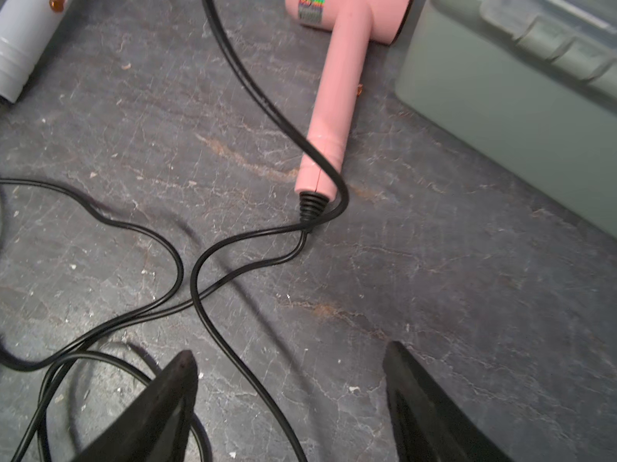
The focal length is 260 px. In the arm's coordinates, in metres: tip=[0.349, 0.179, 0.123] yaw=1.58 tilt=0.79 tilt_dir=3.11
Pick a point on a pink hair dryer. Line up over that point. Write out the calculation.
Pink hair dryer: at (359, 21)
Where the gripper would land: (282, 343)
Error right in the image: about 0.063 m
Error up in the image: about 0.242 m
Image right, in the arm's axes = (cos(yaw), sin(yaw)) = (cos(1.58), sin(1.58)) = (-0.009, 1.000)
Image up, in the arm's axes = (-sin(yaw), cos(yaw)) = (-1.000, -0.009)
Move = error right * image right + error up * image up = 0.063 * (-0.009, 1.000) + 0.242 * (-1.000, -0.009) = (-0.243, 0.061) m
New position = tip + move = (0.349, 0.179) + (-0.243, 0.061) = (0.106, 0.240) m
Distance to move = sqrt((-0.243)^2 + 0.061^2) = 0.251 m
Lined up to begin with (within 0.02 m)? 0.251 >= 0.02, so no
